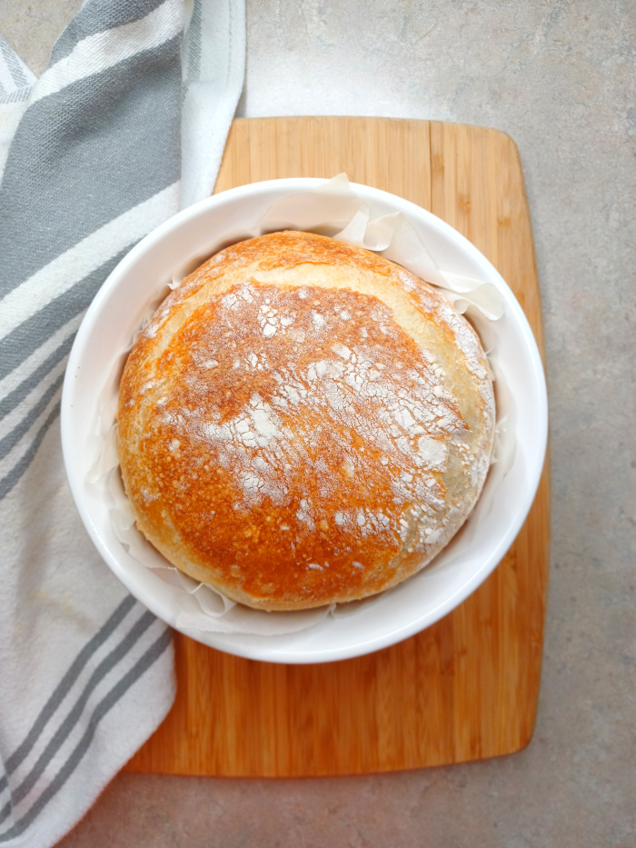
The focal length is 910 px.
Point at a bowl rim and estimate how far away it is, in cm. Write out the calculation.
Pixel: (268, 643)
Edges: (199, 203), (392, 643)
Span in pixels = sqrt((392 - 199)^2 + (643 - 203)^2) = 480 px
Actual span ≈ 24.7 cm
Depth = focal length * actual span / span in pixels = 910 * 24.7 / 480 = 46.8 cm
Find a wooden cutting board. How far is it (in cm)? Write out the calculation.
Pixel: (490, 626)
Edges: (358, 772), (426, 122)
Span in pixels = sqrt((426 - 358)^2 + (772 - 122)^2) = 654 px
Actual span ≈ 40.0 cm
Depth = focal length * actual span / span in pixels = 910 * 40.0 / 654 = 55.7 cm
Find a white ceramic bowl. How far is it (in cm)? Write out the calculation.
Pixel: (382, 608)
Edges: (91, 310), (512, 539)
Span in pixels = sqrt((512 - 91)^2 + (539 - 310)^2) = 479 px
Actual span ≈ 24.9 cm
Depth = focal length * actual span / span in pixels = 910 * 24.9 / 479 = 47.3 cm
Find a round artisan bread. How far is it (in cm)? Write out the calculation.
Pixel: (303, 423)
Edges: (134, 504), (478, 341)
Span in pixels = sqrt((478 - 134)^2 + (504 - 341)^2) = 381 px
Actual span ≈ 18.3 cm
Depth = focal length * actual span / span in pixels = 910 * 18.3 / 381 = 43.7 cm
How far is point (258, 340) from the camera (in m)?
0.436
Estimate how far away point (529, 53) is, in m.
0.610
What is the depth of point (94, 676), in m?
0.557
